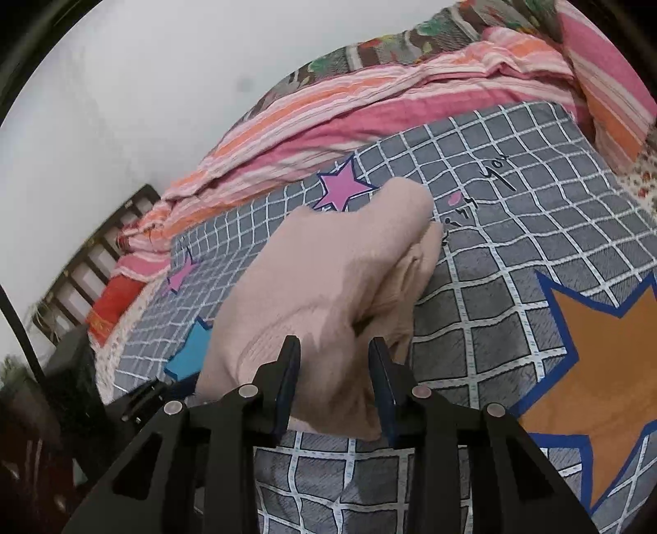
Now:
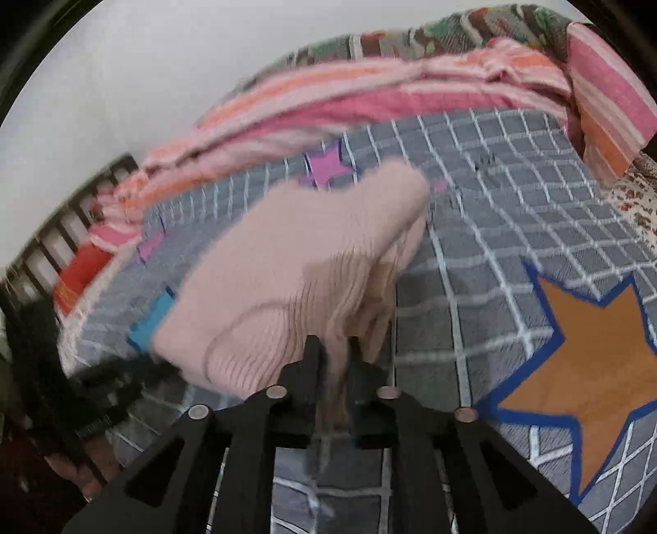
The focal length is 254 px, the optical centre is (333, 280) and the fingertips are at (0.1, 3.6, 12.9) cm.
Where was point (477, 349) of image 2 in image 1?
[489, 373]
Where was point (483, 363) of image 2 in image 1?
[494, 387]
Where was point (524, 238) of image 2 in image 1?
[539, 247]
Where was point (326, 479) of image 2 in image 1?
[349, 495]
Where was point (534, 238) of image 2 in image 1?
[549, 246]
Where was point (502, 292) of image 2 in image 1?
[516, 313]
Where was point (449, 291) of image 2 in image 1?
[463, 315]
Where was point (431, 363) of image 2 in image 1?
[444, 389]
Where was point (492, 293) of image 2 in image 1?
[506, 313]
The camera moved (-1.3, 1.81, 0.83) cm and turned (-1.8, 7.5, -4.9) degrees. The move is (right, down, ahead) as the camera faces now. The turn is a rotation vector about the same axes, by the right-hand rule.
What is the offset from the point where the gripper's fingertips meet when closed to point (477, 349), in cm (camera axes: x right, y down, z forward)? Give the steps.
Match in image 1: (489, 373)
Lens distortion: too large to triangulate
Depth ≈ 12.6 cm
Right of the camera ≈ 8.3 cm
Down from the camera ≈ 4.0 cm
Offset = (right, down, depth) − fingertips = (8.3, 4.0, 12.6) − (0.1, 3.6, 12.9) = (8.2, 0.4, -0.3) cm
Between the fingers? no
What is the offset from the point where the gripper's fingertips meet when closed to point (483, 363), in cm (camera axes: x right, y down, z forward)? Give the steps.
Match in image 1: (494, 387)
Lens distortion: too large to triangulate
Depth ≈ 11.9 cm
Right of the camera ≈ 8.4 cm
Down from the camera ≈ 4.6 cm
Offset = (right, down, depth) − fingertips = (8.4, 4.6, 11.9) − (0.1, 3.6, 12.9) = (8.3, 1.0, -1.0) cm
Between the fingers? no
